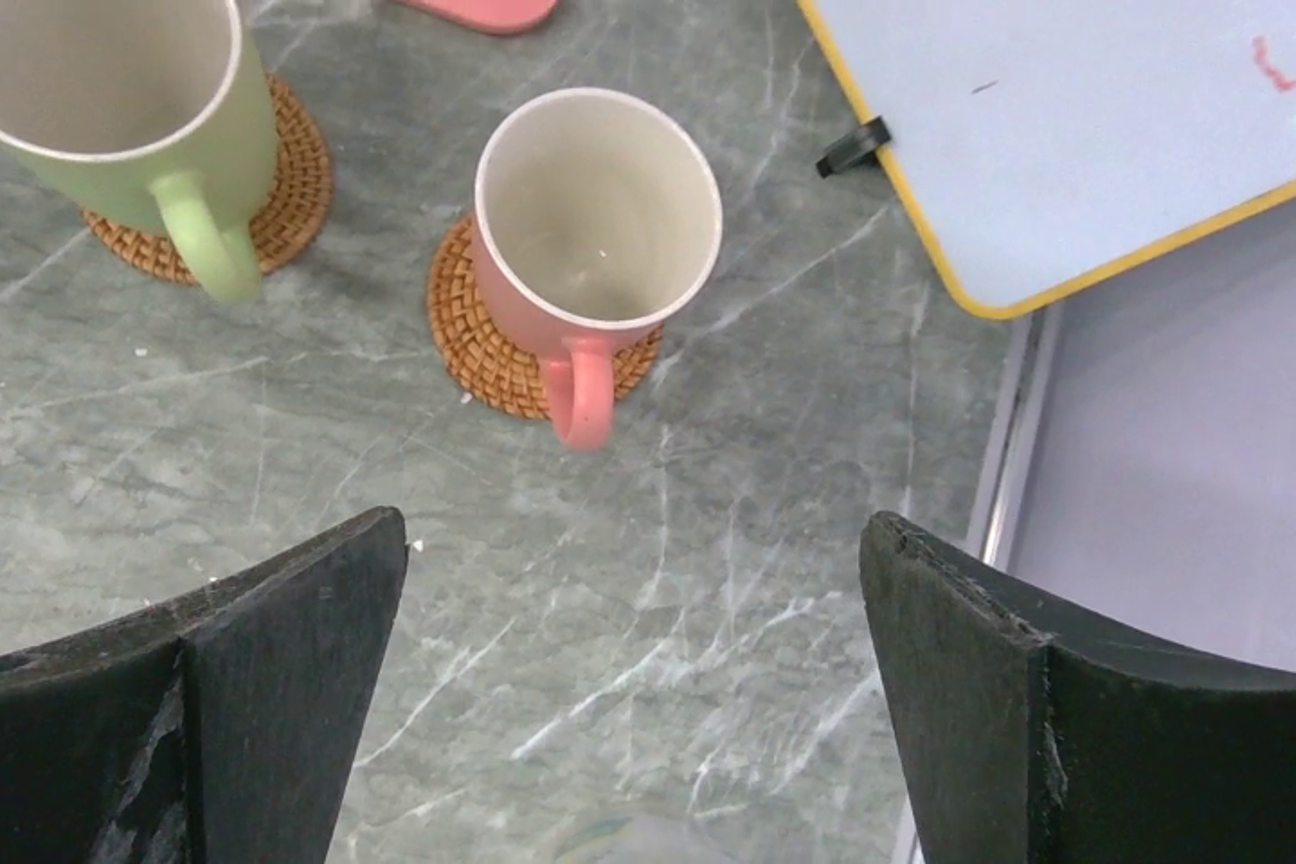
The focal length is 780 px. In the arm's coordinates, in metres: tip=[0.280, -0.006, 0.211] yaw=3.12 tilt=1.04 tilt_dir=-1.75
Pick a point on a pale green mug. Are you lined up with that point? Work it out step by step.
Pale green mug: at (116, 85)
Where the gripper would land if it went straight down: (530, 537)
Offset right in the picture ≈ -0.163 m
Offset up in the picture ≈ 0.167 m
Picture right, in the arm's axes = (cos(yaw), sin(yaw)) = (cos(3.12), sin(3.12)) = (-1.000, 0.022)
Picture up, in the arm's axes = (-sin(yaw), cos(yaw)) = (-0.022, -1.000)
Move = offset right × picture right + offset up × picture up = -0.163 × (-1.000, 0.022) + 0.167 × (-0.022, -1.000) = (0.159, -0.171) m
Target = tip + move = (0.280, -0.006) + (0.159, -0.171) = (0.439, -0.177) m
Distance to move = √(0.159² + (-0.171)²) = 0.233 m
Lined up (within 0.02 m)? 0.233 ≥ 0.02, so no
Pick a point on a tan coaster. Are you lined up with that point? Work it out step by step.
Tan coaster: at (492, 368)
Where the gripper would land if it went straight down: (530, 537)
Offset right in the picture ≈ -0.020 m
Offset up in the picture ≈ 0.074 m
Picture right, in the arm's axes = (cos(yaw), sin(yaw)) = (cos(3.12), sin(3.12)) = (-1.000, 0.022)
Picture up, in the arm's axes = (-sin(yaw), cos(yaw)) = (-0.022, -1.000)
Move = offset right × picture right + offset up × picture up = -0.020 × (-1.000, 0.022) + 0.074 × (-0.022, -1.000) = (0.018, -0.074) m
Target = tip + move = (0.280, -0.006) + (0.018, -0.074) = (0.298, -0.080) m
Distance to move = √(0.018² + (-0.074)²) = 0.076 m
Lined up (within 0.02 m)? 0.076 ≥ 0.02, so no
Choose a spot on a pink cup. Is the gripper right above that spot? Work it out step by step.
Pink cup: at (598, 197)
Where the gripper would land if it went straight down: (530, 537)
Offset right in the picture ≈ 0.019 m
Offset up in the picture ≈ 0.138 m
Picture right, in the arm's axes = (cos(yaw), sin(yaw)) = (cos(3.12), sin(3.12)) = (-1.000, 0.022)
Picture up, in the arm's axes = (-sin(yaw), cos(yaw)) = (-0.022, -1.000)
Move = offset right × picture right + offset up × picture up = 0.019 × (-1.000, 0.022) + 0.138 × (-0.022, -1.000) = (-0.022, -0.138) m
Target = tip + move = (0.280, -0.006) + (-0.022, -0.138) = (0.258, -0.144) m
Distance to move = √((-0.022)² + (-0.138)²) = 0.140 m
Lined up (within 0.02 m)? 0.140 ≥ 0.02, so no
